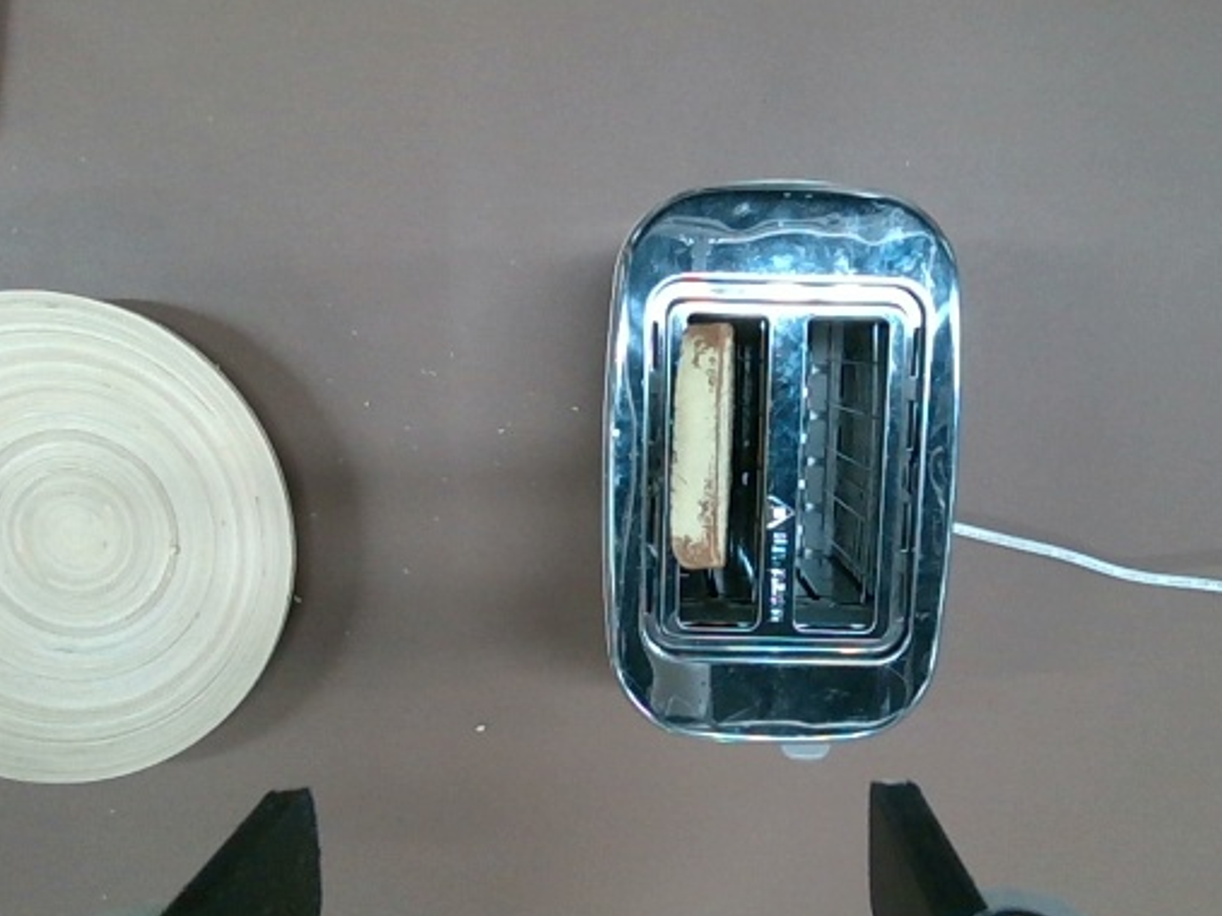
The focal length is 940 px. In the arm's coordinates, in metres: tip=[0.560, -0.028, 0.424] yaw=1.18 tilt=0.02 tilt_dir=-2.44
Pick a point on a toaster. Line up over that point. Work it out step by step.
Toaster: at (782, 403)
Going straight down, the gripper lands at: (639, 538)
Error right in the picture ≈ 0.062 m
Error up in the picture ≈ 0.059 m
Picture right, in the arm's axes = (cos(yaw), sin(yaw)) = (cos(1.18), sin(1.18)) = (0.381, 0.925)
Picture up, in the arm's axes = (-sin(yaw), cos(yaw)) = (-0.925, 0.381)
Move = error right × picture right + error up × picture up = 0.062 × (0.381, 0.925) + 0.059 × (-0.925, 0.381) = (-0.031, 0.080) m
New position = tip + move = (0.560, -0.028) + (-0.031, 0.080) = (0.529, 0.052) m
Length of the move = √((-0.031)² + 0.080²) = 0.086 m
Lined up to begin with (within 0.02 m)? 0.086 ≥ 0.02, so no
